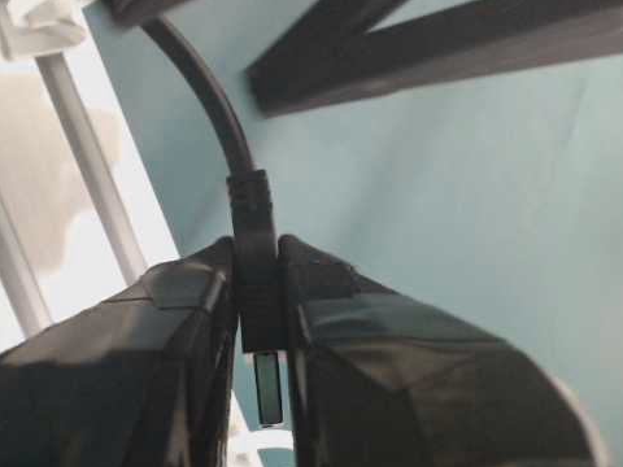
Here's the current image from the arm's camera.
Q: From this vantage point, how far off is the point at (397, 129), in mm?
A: 324 mm
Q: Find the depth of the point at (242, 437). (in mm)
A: 213 mm
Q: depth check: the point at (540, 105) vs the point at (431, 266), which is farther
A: the point at (540, 105)
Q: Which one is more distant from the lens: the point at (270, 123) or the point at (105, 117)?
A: the point at (270, 123)
